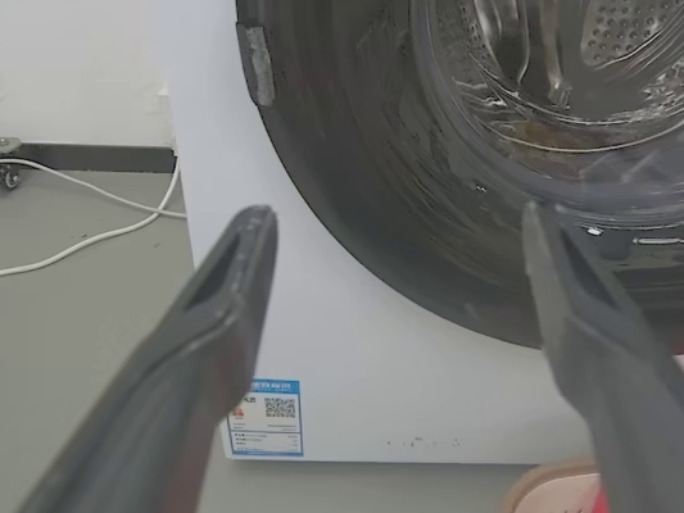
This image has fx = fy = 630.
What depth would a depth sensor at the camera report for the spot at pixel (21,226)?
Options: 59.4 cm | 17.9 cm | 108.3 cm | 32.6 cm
108.3 cm
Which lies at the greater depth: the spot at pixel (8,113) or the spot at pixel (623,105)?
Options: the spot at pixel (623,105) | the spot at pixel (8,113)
the spot at pixel (8,113)
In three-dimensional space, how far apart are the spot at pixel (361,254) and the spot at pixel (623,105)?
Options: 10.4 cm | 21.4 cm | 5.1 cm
21.4 cm
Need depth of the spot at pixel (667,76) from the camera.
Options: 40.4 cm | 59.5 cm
40.4 cm
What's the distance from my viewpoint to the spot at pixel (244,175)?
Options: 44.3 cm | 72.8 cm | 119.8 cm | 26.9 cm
44.3 cm
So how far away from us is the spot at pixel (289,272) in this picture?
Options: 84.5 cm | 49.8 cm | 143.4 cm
49.8 cm
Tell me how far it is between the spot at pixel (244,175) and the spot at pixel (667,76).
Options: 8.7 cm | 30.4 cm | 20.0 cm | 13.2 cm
30.4 cm
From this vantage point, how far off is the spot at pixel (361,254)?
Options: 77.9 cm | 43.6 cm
43.6 cm
